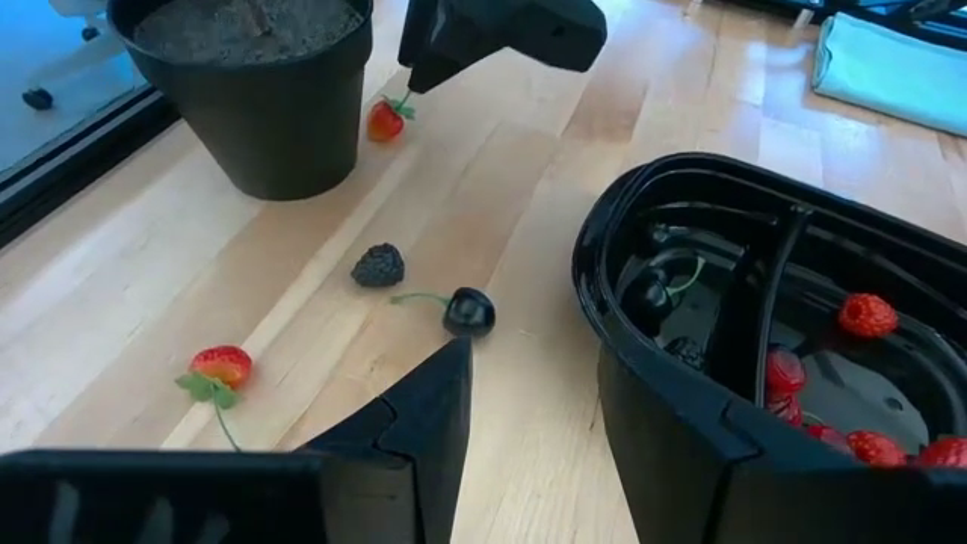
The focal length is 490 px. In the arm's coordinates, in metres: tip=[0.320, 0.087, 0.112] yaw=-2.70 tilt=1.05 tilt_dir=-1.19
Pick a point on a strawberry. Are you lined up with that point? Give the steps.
Strawberry: at (221, 367)
Where the gripper would land if lowered vertically: (482, 508)
Offset right in the image ≈ -0.115 m
Offset up in the image ≈ 0.048 m
Image right, in the arm's axes = (cos(yaw), sin(yaw)) = (cos(-2.70), sin(-2.70)) = (-0.904, -0.427)
Image up, in the arm's axes = (-sin(yaw), cos(yaw)) = (0.427, -0.904)
Move = offset right × image right + offset up × image up = -0.115 × (-0.904, -0.427) + 0.048 × (0.427, -0.904) = (0.124, 0.006) m
Goal = tip + move = (0.320, 0.087) + (0.124, 0.006) = (0.444, 0.093) m
Length of the move = √(0.124² + 0.006²) = 0.124 m
Lined up (within 0.02 m)? 0.124 ≥ 0.02, so no
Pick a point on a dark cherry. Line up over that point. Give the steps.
Dark cherry: at (470, 312)
Where the gripper would land if lowered vertically: (482, 508)
Offset right in the image ≈ -0.009 m
Offset up in the image ≈ 0.083 m
Image right, in the arm's axes = (cos(yaw), sin(yaw)) = (cos(-2.70), sin(-2.70)) = (-0.904, -0.427)
Image up, in the arm's axes = (-sin(yaw), cos(yaw)) = (0.427, -0.904)
Move = offset right × image right + offset up × image up = -0.009 × (-0.904, -0.427) + 0.083 × (0.427, -0.904) = (0.044, -0.071) m
Goal = tip + move = (0.320, 0.087) + (0.044, -0.071) = (0.364, 0.016) m
Length of the move = √(0.044² + (-0.071)²) = 0.084 m
Already lined up (within 0.02 m)? 0.084 ≥ 0.02, so no
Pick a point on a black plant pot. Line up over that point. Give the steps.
Black plant pot: at (259, 97)
Where the gripper would land if lowered vertically: (482, 508)
Offset right in the image ≈ -0.111 m
Offset up in the image ≈ 0.147 m
Image right, in the arm's axes = (cos(yaw), sin(yaw)) = (cos(-2.70), sin(-2.70)) = (-0.904, -0.427)
Image up, in the arm's axes = (-sin(yaw), cos(yaw)) = (0.427, -0.904)
Move = offset right × image right + offset up × image up = -0.111 × (-0.904, -0.427) + 0.147 × (0.427, -0.904) = (0.163, -0.085) m
Goal = tip + move = (0.320, 0.087) + (0.163, -0.085) = (0.483, 0.002) m
Length of the move = √(0.163² + (-0.085)²) = 0.184 m
Already lined up (within 0.02 m)? 0.184 ≥ 0.02, so no
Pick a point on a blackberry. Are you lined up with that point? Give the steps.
Blackberry: at (380, 268)
Where the gripper would land if lowered vertically: (482, 508)
Offset right in the image ≈ -0.056 m
Offset up in the image ≈ 0.108 m
Image right, in the arm's axes = (cos(yaw), sin(yaw)) = (cos(-2.70), sin(-2.70)) = (-0.904, -0.427)
Image up, in the arm's axes = (-sin(yaw), cos(yaw)) = (0.427, -0.904)
Move = offset right × image right + offset up × image up = -0.056 × (-0.904, -0.427) + 0.108 × (0.427, -0.904) = (0.097, -0.074) m
Goal = tip + move = (0.320, 0.087) + (0.097, -0.074) = (0.417, 0.013) m
Length of the move = √(0.097² + (-0.074)²) = 0.122 m
Lined up (within 0.02 m)? 0.122 ≥ 0.02, so no
